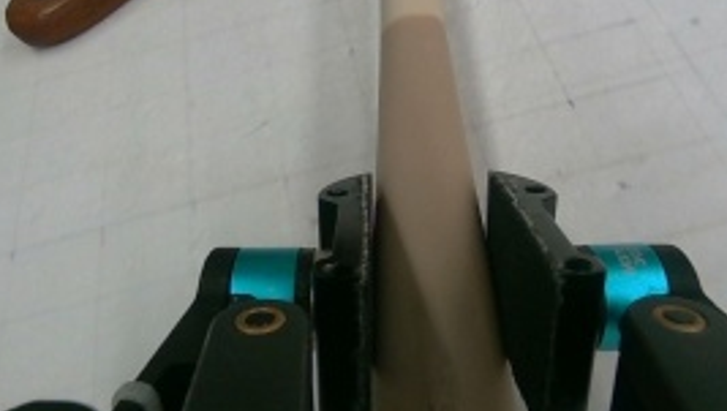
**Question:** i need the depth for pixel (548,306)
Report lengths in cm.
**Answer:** 7.1 centimeters

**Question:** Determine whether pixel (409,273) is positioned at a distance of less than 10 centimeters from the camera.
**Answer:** yes

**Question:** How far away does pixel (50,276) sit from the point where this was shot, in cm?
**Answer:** 14.3 centimeters

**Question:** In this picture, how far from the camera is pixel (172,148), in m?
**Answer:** 0.156 meters

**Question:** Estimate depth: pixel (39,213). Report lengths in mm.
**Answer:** 154 millimeters

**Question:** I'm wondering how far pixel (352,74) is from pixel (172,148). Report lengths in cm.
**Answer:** 5.1 centimeters

